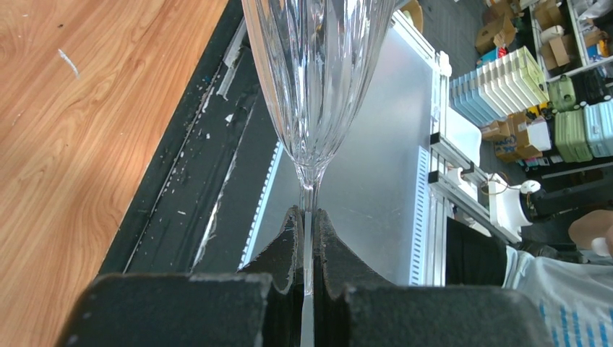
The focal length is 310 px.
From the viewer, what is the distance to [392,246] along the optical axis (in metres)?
0.59

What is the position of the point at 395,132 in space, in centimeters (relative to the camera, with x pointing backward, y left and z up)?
(-68.4, -18.3, 9.6)

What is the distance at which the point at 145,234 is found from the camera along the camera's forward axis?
336 mm

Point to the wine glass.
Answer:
(318,87)

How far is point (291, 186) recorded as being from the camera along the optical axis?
0.47m

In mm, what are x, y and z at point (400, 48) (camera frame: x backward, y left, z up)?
(-787, -222, 325)

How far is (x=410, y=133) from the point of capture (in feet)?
2.37

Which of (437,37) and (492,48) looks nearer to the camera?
(437,37)

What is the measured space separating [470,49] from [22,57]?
401.4cm

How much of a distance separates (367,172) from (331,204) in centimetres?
12.0

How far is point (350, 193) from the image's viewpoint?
54.8 cm

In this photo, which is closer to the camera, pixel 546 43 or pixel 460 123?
pixel 460 123

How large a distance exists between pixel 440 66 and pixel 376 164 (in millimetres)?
477

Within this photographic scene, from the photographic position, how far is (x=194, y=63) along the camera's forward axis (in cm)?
41.8

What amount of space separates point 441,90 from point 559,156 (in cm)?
334.3

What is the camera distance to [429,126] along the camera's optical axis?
78.4 cm

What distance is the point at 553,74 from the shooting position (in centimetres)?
359.6

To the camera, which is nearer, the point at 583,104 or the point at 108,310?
the point at 108,310
